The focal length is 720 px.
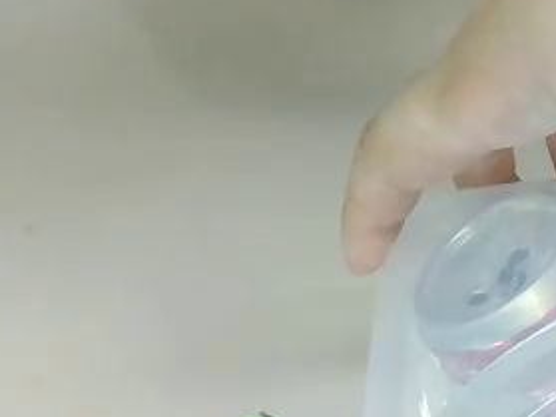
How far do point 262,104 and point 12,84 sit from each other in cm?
11.5

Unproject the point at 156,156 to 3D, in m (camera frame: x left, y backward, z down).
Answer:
(0.057, -0.336, -0.025)

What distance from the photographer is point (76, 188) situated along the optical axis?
0.34m

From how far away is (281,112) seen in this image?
0.33m

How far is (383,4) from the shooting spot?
0.32 metres

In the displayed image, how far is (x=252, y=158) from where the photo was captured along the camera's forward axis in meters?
0.34

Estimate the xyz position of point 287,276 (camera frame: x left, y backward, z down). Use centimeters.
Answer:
(-0.5, -37.5, 3.5)

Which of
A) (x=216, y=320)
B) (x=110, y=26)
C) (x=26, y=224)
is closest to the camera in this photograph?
(x=110, y=26)

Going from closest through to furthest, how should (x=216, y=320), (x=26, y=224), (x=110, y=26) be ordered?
(x=110, y=26) → (x=26, y=224) → (x=216, y=320)

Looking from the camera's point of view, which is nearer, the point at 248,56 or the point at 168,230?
the point at 248,56

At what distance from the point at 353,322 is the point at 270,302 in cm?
4.9

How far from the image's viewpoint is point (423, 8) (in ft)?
1.05

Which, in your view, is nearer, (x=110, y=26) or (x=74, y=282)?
(x=110, y=26)

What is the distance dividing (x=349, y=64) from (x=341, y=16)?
0.02 meters

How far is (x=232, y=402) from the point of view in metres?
0.41

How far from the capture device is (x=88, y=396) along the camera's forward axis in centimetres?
39.4

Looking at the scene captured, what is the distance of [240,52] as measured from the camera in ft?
1.05

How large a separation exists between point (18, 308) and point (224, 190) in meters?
0.13

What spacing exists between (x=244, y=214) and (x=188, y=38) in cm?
9.1

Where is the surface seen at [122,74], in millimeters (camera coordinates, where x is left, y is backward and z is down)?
(70, -316, -60)

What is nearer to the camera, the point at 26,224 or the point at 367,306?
the point at 26,224

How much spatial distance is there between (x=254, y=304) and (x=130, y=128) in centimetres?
11.6

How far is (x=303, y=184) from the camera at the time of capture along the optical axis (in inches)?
13.90
